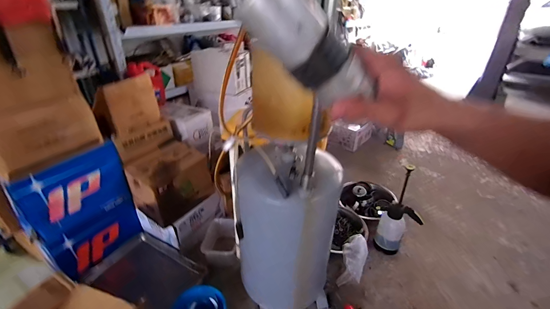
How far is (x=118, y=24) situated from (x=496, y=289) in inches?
96.81

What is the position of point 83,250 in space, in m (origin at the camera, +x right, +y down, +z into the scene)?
(-0.877, 0.438, 1.207)

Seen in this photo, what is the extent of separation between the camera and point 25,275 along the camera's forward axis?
3.394ft

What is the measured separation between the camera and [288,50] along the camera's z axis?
0.228 m

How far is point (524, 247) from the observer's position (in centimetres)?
146.4

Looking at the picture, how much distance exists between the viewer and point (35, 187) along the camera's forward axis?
0.977 meters

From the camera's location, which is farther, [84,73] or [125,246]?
[84,73]

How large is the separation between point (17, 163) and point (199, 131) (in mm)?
841

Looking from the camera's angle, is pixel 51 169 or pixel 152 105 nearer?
pixel 51 169

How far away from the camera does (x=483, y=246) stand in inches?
57.06

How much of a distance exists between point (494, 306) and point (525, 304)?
15.4cm

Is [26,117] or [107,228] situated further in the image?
[107,228]

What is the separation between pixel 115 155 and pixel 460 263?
1.806 m

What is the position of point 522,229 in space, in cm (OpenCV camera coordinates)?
(154.8, 46.8, 165.4)

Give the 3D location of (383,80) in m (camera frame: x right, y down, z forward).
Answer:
(0.105, -0.071, 0.254)

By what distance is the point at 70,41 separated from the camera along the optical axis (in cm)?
162.2

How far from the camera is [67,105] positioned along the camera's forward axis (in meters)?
0.977

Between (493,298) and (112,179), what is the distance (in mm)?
1874

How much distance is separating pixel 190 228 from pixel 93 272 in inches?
18.34

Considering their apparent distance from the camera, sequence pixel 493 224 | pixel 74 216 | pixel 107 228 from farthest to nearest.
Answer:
pixel 493 224 → pixel 107 228 → pixel 74 216

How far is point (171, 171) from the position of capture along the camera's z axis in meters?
1.260

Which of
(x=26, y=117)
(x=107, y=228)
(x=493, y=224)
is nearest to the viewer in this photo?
(x=26, y=117)

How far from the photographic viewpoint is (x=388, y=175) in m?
2.143
